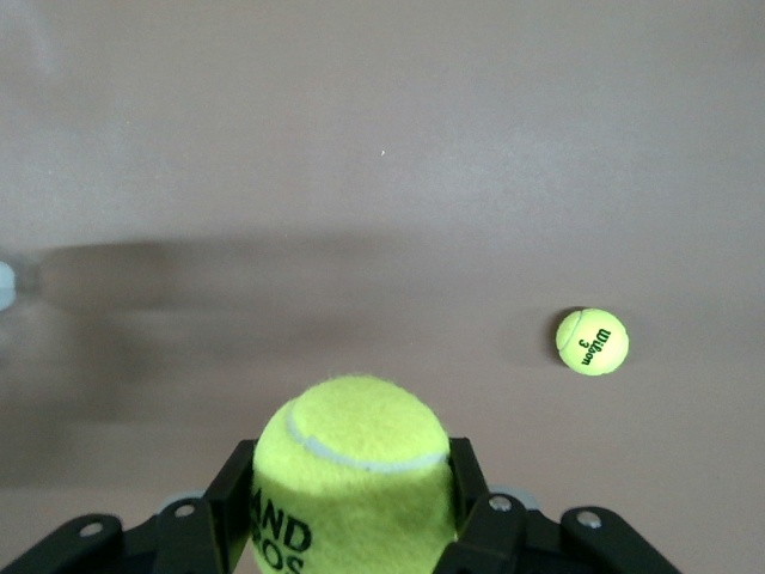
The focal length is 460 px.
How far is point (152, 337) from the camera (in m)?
0.53
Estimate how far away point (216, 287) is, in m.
0.51
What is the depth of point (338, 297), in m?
0.51
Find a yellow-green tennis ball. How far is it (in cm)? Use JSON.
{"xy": [352, 472], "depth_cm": 11.5}
